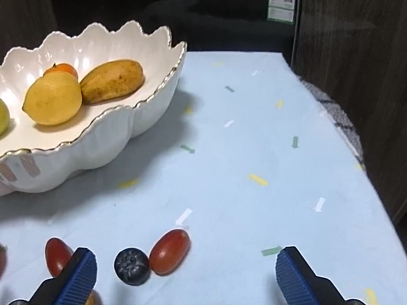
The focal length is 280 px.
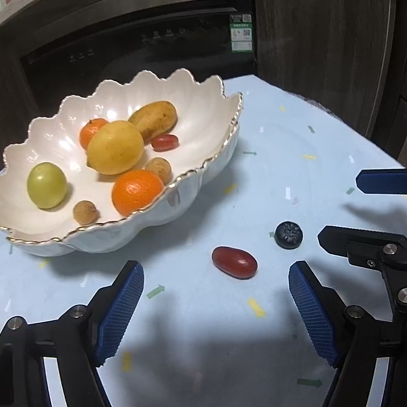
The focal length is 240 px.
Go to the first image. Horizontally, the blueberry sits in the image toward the left.
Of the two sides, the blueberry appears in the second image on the right.
